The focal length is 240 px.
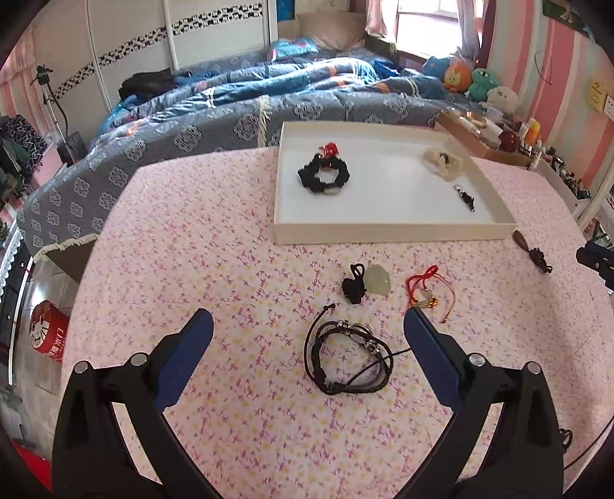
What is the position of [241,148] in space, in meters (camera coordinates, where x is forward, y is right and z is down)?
(0.613, -0.184, -0.272)

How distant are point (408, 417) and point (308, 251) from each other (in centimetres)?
19.2

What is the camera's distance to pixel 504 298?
0.678ft

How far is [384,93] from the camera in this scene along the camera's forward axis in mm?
741

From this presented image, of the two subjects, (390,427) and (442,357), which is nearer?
(442,357)

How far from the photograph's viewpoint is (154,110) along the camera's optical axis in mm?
1060

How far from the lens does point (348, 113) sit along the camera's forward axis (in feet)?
1.958

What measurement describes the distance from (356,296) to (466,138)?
2.023 ft

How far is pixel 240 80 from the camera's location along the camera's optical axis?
1071 mm

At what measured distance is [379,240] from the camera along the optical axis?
251 mm

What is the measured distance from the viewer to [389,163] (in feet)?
1.137

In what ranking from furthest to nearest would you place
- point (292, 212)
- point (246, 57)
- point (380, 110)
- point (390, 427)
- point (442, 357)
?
point (246, 57) > point (380, 110) > point (292, 212) > point (390, 427) > point (442, 357)

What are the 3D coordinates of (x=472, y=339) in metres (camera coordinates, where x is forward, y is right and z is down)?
(0.184, 0.167, 0.095)

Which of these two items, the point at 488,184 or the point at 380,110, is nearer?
the point at 488,184

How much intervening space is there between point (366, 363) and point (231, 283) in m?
0.147

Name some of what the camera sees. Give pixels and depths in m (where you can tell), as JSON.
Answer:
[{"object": "black bead bracelet", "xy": [324, 175]}, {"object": "black cord bracelet", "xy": [347, 357]}, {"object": "cream scrunchie", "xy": [445, 163], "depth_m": 0.335}, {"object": "blue quilt", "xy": [250, 100]}, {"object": "red string charm", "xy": [426, 292]}, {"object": "white tray", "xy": [392, 232], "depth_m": 0.239}]

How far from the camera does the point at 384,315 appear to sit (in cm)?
20.5

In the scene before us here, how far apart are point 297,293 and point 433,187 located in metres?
0.259
